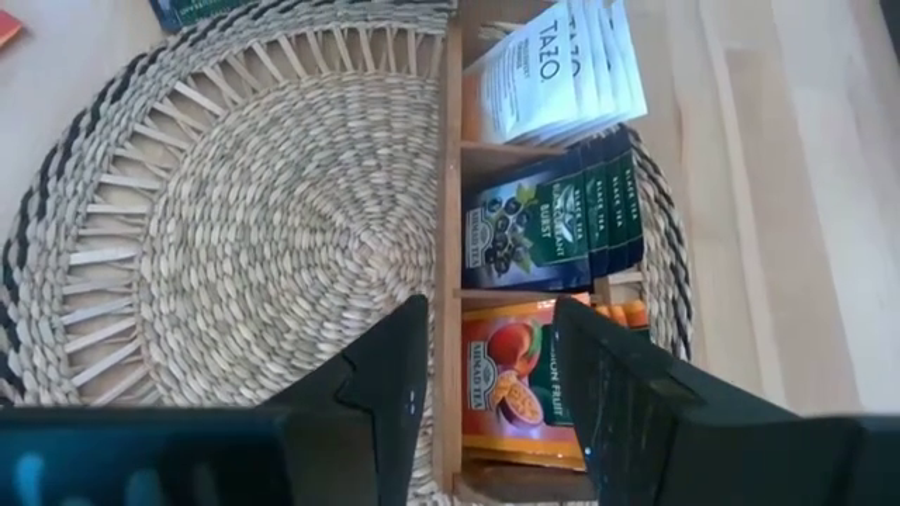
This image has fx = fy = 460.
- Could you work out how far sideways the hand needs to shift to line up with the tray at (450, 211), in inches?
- It's 0.4 in left.
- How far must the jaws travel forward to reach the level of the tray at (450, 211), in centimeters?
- That'd be 11.1 cm.
